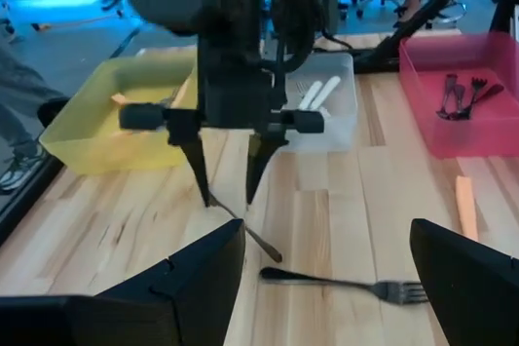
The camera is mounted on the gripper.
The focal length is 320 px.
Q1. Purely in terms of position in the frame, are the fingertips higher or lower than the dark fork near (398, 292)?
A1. In the frame, the fingertips appear higher than the dark fork near (398, 292).

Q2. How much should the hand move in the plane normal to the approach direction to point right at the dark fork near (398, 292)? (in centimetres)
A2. The sideways and vertical offset from the gripper's axis to the dark fork near (398, 292) is 9 cm to the right and 15 cm down.

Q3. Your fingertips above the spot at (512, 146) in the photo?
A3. No.

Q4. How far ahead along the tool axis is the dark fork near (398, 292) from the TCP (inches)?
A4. The approach-axis offset between the TCP and the dark fork near (398, 292) is 6 in.

